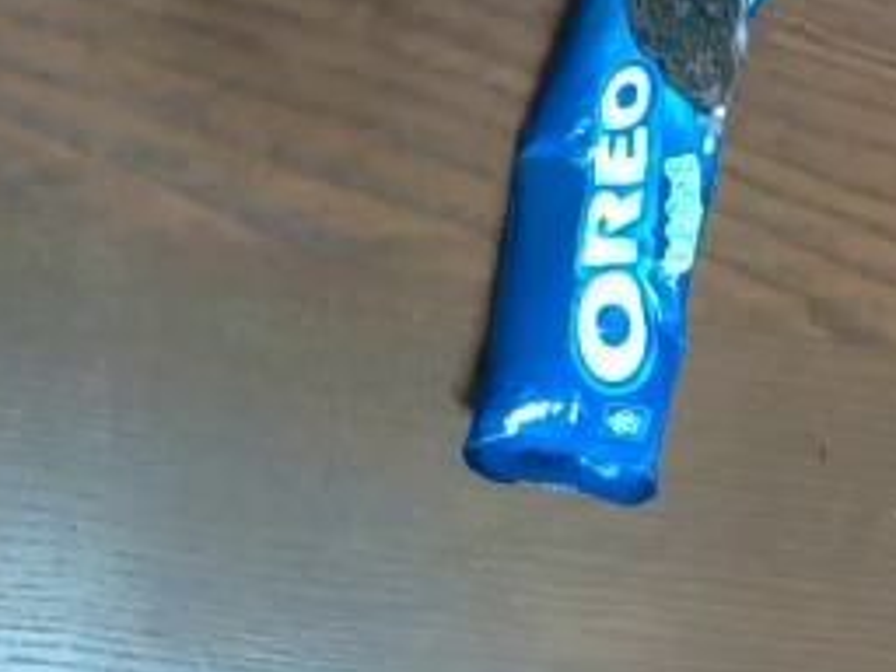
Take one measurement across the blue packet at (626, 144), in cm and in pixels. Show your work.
Actual size ≈ 5.3 cm
Edges: (533, 117), (714, 170)
Apparent size = √((714 - 533)² + (170 - 117)²) = 189 px
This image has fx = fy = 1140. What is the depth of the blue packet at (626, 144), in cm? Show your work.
Depth = focal length × actual size / apparent size = 1140 × 5.3 / 189 = 32.0 cm
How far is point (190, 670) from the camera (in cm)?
31.7
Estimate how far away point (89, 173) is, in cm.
29.8
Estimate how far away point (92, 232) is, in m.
0.300
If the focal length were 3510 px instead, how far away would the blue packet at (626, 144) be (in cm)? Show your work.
Depth = focal length × actual size / apparent size = 3510 × 5.3 / 189 = 98.4 cm
